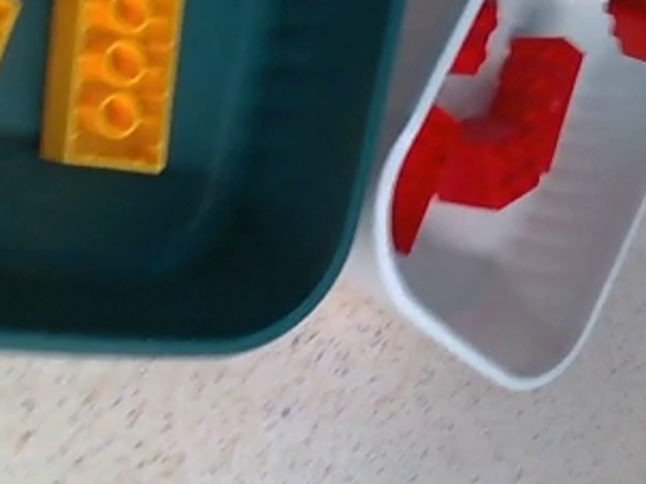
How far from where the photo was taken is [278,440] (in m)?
0.361

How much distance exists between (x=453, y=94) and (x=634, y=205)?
10.7 centimetres

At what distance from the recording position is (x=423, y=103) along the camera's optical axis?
292mm

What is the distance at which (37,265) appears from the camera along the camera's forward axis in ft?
0.909

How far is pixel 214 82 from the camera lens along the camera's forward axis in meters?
0.310

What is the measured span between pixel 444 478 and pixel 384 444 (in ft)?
0.187

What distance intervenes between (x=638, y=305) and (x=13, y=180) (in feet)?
1.362

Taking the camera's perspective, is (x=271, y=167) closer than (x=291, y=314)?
No

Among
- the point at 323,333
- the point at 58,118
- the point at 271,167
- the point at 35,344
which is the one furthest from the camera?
the point at 323,333

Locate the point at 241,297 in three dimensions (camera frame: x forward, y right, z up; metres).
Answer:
(0.282, -0.026, -0.019)

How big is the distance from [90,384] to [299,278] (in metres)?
0.087

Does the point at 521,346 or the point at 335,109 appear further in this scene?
the point at 521,346

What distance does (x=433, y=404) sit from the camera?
422 millimetres

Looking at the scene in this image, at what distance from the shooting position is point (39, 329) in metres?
0.223

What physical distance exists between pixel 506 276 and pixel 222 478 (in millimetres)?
176

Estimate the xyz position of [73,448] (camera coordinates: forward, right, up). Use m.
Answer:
(0.303, -0.087, -0.073)

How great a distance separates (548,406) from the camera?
492 millimetres

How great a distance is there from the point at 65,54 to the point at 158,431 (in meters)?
0.143

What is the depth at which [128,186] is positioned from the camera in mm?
295

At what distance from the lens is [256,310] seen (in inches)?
10.79

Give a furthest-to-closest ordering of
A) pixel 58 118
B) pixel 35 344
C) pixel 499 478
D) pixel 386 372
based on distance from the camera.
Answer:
pixel 499 478 > pixel 386 372 > pixel 58 118 > pixel 35 344

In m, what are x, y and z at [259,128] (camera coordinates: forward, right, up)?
(0.312, -0.022, 0.041)
